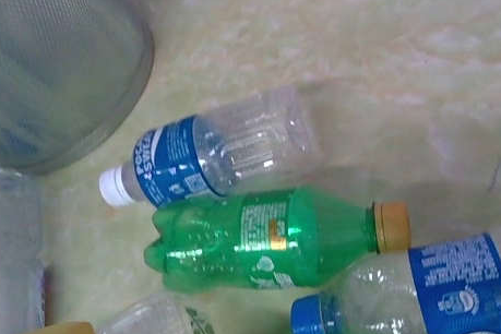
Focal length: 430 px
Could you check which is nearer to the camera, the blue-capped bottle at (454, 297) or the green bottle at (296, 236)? blue-capped bottle
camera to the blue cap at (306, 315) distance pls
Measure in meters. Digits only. 0.231
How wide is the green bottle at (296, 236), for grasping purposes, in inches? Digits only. 2.2
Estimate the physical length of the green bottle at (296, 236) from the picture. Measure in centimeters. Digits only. 15.6
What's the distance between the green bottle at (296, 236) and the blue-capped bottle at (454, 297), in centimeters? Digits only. 8.6
